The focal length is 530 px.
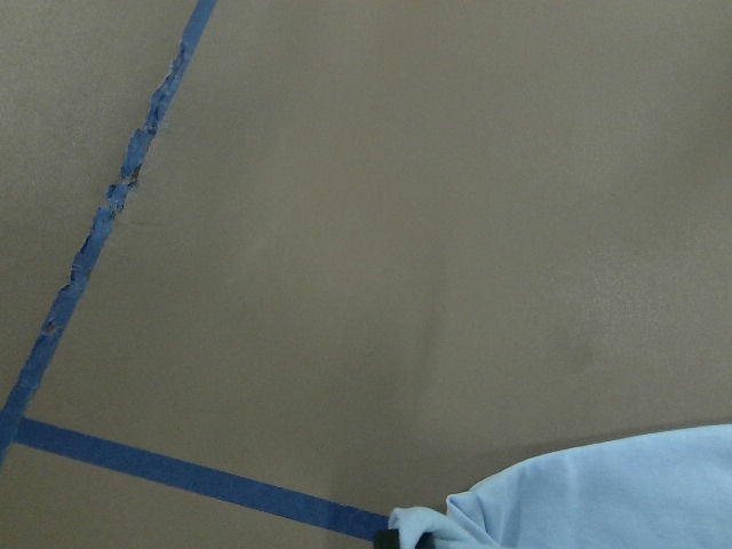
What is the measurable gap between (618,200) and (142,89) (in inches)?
9.58

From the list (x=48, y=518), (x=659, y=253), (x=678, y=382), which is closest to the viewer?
(x=48, y=518)

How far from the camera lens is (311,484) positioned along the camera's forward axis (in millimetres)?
208

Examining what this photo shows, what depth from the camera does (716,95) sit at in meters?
0.282

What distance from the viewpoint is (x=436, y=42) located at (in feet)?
0.944

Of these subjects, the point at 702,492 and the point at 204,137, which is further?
the point at 204,137

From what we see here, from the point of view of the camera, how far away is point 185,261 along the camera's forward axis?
23.9cm

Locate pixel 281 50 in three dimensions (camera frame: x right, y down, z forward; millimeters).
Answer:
(-45, -120, 282)

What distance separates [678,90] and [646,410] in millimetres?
173

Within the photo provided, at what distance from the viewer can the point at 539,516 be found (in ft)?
0.667

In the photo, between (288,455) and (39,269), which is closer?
(288,455)

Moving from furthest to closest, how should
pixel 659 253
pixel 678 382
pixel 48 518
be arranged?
pixel 659 253
pixel 678 382
pixel 48 518

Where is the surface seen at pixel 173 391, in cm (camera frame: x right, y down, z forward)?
(-8.0, 4.7, 21.9)

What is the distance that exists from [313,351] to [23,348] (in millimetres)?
122

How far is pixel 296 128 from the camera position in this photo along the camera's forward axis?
0.265 m

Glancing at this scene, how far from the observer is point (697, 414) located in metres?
0.223

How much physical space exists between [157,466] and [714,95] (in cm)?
32.6

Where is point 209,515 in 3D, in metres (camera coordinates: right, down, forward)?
(-0.060, 0.091, 0.203)

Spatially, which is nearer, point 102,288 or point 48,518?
point 48,518

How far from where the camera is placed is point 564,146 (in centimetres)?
26.7

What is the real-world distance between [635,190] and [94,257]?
257mm

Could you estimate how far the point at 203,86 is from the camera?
0.272 meters
